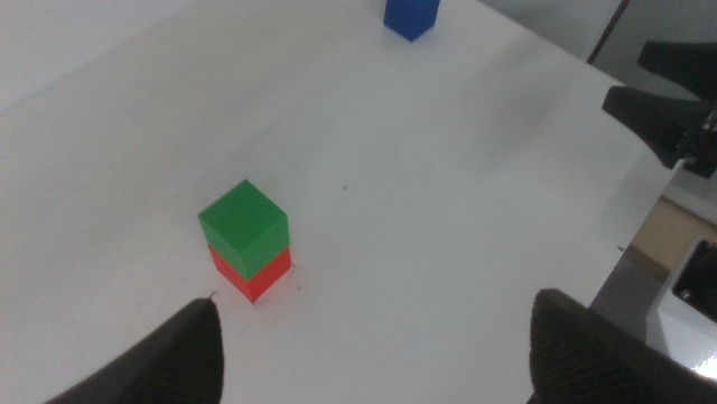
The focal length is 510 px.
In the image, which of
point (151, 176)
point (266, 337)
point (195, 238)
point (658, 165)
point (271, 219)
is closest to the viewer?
point (271, 219)

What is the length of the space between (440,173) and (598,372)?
486 millimetres

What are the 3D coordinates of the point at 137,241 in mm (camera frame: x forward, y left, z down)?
(507, 219, 39)

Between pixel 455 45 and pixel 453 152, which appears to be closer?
pixel 453 152

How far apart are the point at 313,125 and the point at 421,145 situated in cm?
12.9

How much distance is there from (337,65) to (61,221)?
1.182ft

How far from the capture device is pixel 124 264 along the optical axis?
1.612 ft

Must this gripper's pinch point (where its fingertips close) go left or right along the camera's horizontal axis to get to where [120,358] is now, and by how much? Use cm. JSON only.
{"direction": "left", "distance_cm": 4.6}

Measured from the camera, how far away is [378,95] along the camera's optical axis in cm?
62.1

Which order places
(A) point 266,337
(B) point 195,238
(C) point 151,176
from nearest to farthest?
(A) point 266,337 → (B) point 195,238 → (C) point 151,176

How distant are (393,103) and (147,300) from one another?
13.69 inches

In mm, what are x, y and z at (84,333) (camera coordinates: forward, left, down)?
(452, 242, 117)

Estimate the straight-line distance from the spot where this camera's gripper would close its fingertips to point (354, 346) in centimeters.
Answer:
35.4

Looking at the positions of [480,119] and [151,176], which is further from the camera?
[480,119]

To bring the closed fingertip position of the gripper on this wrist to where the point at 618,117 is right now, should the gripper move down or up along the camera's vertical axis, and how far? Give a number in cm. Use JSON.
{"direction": "up", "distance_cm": 9.6}

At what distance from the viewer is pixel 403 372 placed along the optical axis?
0.450 metres

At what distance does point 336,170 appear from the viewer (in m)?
0.562

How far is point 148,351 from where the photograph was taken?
0.092m

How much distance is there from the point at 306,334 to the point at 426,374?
0.369 ft

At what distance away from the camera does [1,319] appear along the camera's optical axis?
454mm

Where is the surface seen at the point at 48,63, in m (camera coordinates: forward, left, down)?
(0.593, 0.360, -0.161)

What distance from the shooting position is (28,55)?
56.9 centimetres

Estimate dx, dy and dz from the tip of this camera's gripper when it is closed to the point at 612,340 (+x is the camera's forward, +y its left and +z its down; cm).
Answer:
(-2.9, -4.1, -0.7)

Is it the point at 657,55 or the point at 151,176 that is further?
the point at 151,176

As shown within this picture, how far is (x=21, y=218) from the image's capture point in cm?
51.6

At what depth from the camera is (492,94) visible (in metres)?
0.636

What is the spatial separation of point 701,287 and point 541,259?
13.7 cm
